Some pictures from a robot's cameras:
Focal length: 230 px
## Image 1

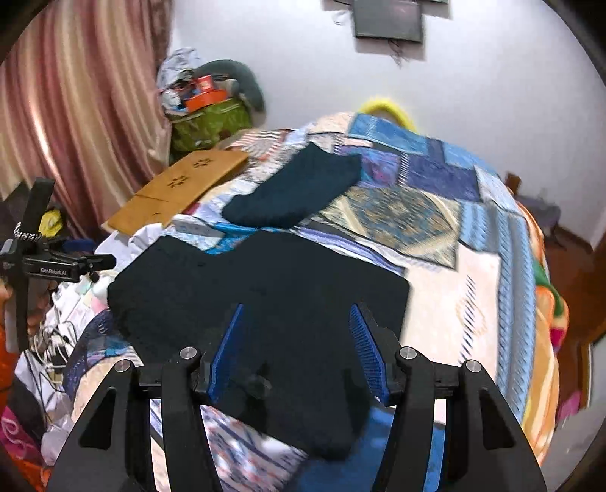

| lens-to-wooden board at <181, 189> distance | 68 cm |
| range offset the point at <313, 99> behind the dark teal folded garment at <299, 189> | 84 cm |
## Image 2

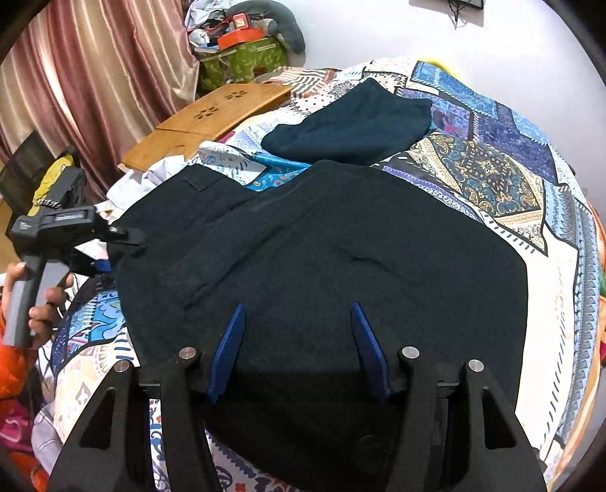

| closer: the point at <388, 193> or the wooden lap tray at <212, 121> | the point at <388, 193> |
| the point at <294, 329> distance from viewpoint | 12 cm |
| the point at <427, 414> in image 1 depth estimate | 5 cm |
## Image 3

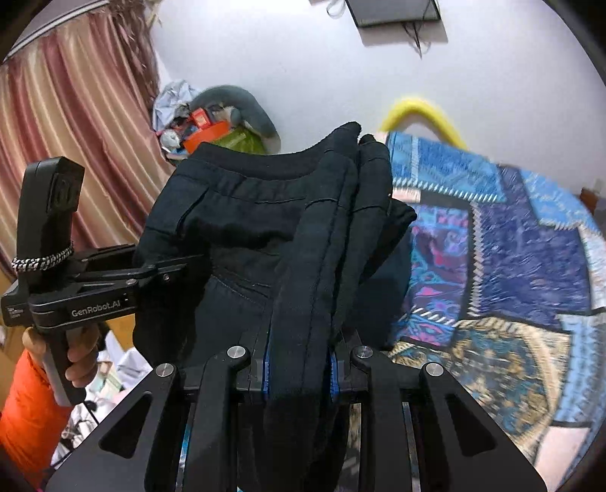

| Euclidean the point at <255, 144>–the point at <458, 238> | 142 cm |
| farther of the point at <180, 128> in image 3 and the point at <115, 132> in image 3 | the point at <180, 128> in image 3 |
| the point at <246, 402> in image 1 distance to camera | 15 cm |
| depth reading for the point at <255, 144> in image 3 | 143 cm |
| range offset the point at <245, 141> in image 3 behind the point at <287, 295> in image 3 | 127 cm |
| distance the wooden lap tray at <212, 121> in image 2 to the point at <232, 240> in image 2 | 53 cm |
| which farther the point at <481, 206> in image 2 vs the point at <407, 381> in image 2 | the point at <481, 206> in image 2 |
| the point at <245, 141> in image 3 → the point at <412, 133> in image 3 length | 99 cm |
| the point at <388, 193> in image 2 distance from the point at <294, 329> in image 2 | 13 cm |
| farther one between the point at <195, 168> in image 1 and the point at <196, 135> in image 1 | the point at <196, 135> in image 1 |
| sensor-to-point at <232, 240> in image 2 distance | 17 cm |
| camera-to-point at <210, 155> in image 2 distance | 35 cm |
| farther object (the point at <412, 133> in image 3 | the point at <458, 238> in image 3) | the point at <412, 133> in image 3 |
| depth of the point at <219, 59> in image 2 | 104 cm |
